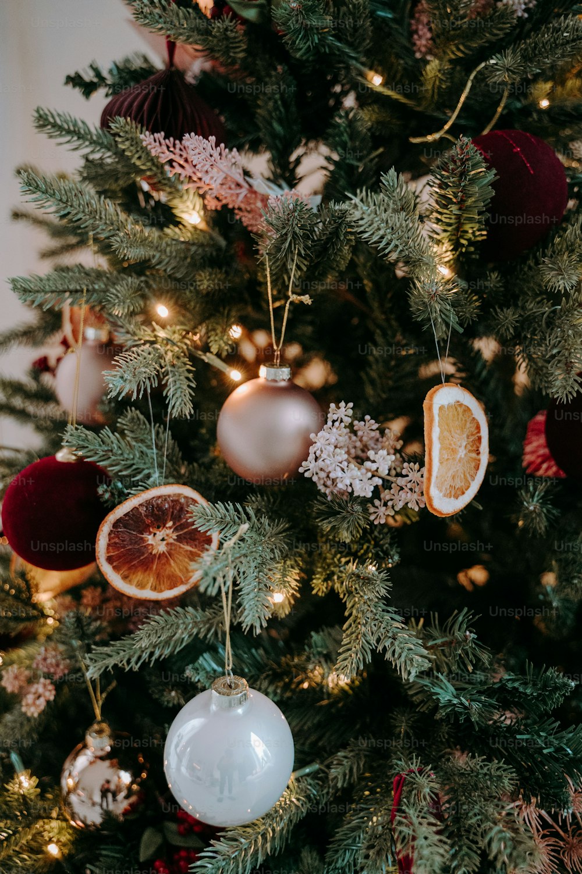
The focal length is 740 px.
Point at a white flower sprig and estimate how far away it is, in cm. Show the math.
Position in the image: (363, 464)
Endpoints: (319, 432), (423, 506)
Apparent span = sqrt((423 - 319)**2 + (506 - 432)**2) = 128 px
Physical span ~ 6.8 cm
Distance from the camera = focal length * physical span / apparent span = 740 * 6.8 / 128 = 39.3 cm
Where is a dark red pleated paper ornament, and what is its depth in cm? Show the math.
Position in the image: (165, 106)
Endpoints: (116, 95), (220, 119)
Apparent span = sqrt((220 - 116)**2 + (119 - 95)**2) = 107 px
Physical span ~ 6.6 cm
Distance from the camera = focal length * physical span / apparent span = 740 * 6.6 / 107 = 45.6 cm
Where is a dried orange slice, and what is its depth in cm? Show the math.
Position in the image: (453, 448)
Endpoints: (451, 514), (456, 386)
Apparent span = sqrt((456 - 451)**2 + (514 - 386)**2) = 128 px
Physical span ~ 6.7 cm
Distance from the camera = focal length * physical span / apparent span = 740 * 6.7 / 128 = 38.7 cm
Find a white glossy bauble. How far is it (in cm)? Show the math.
Position in the image: (229, 755)
Endpoints: (216, 823), (241, 678)
Apparent span = sqrt((241 - 216)**2 + (823 - 678)**2) = 147 px
Physical span ~ 7.3 cm
Distance from the camera = focal length * physical span / apparent span = 740 * 7.3 / 147 = 36.7 cm
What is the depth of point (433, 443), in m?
0.372
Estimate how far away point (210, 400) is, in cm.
51.5
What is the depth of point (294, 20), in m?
0.402
